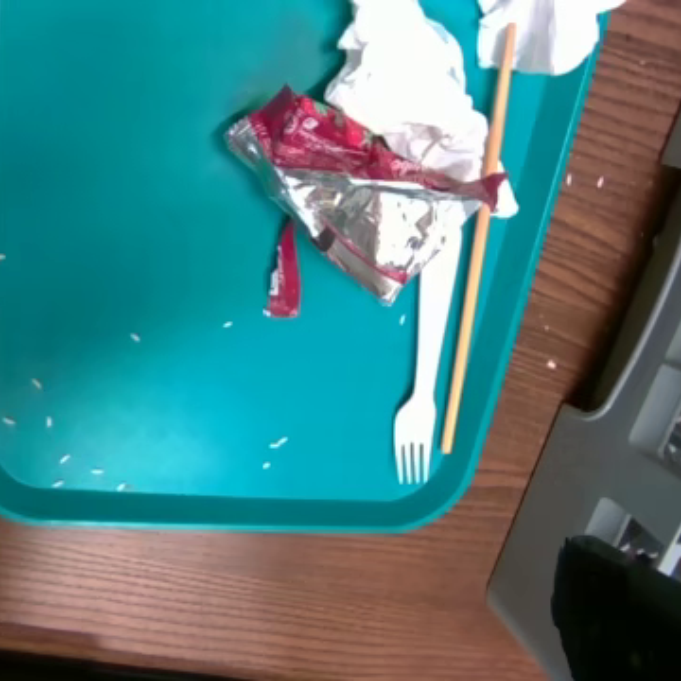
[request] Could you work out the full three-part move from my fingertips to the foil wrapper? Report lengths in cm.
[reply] Right 5.5 cm / up 0.1 cm / forward 22.2 cm.
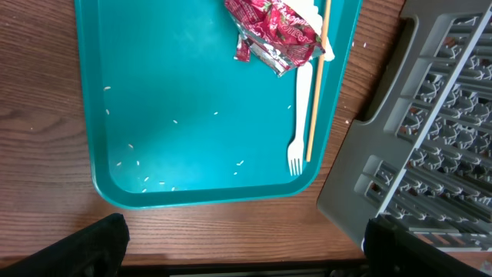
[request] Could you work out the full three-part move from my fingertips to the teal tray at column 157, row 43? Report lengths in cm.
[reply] Left 9.2 cm / up 4.8 cm / forward 20.5 cm.
